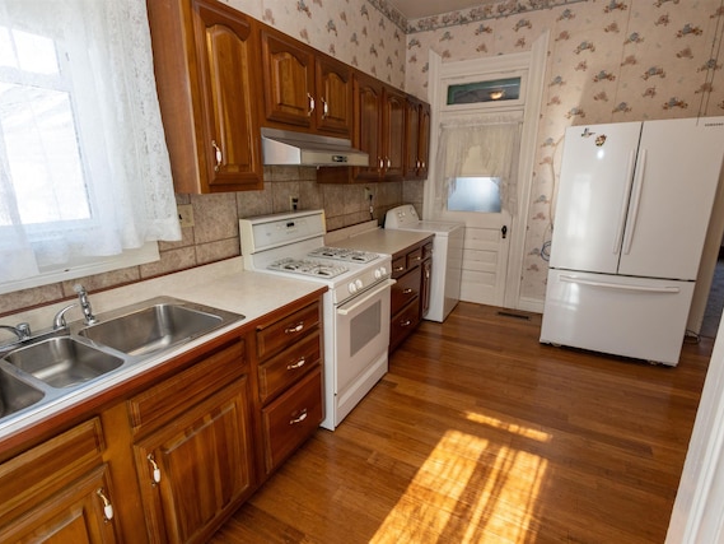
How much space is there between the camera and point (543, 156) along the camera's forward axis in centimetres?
356

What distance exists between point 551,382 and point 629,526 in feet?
3.77

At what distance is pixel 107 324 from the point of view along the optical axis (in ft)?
4.80

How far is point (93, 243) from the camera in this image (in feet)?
4.67

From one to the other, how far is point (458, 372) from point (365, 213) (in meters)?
1.62

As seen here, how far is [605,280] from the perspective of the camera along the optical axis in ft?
9.47

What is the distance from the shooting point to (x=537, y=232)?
3734 mm

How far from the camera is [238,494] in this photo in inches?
61.3

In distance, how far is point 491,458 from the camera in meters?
1.99

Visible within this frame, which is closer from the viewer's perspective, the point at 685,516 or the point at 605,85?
the point at 685,516

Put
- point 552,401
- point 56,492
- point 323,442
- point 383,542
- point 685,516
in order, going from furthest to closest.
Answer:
1. point 552,401
2. point 323,442
3. point 383,542
4. point 56,492
5. point 685,516

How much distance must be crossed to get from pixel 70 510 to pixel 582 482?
2.04 m

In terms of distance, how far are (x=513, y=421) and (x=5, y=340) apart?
2.42 meters

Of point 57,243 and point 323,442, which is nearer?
point 57,243

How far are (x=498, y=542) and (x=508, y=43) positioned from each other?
3.78 metres

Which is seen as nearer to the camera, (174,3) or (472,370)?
(174,3)

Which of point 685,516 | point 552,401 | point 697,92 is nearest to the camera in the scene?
point 685,516

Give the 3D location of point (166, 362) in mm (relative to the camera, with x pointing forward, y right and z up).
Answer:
(1164, -604, -278)

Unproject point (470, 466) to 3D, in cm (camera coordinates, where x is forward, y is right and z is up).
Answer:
(192, 54, -98)

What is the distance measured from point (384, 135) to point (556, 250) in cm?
161

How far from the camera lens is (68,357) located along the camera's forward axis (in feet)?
4.39

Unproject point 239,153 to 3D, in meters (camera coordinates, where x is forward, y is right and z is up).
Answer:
(1.70, -0.55, 0.53)

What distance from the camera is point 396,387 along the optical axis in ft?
8.54
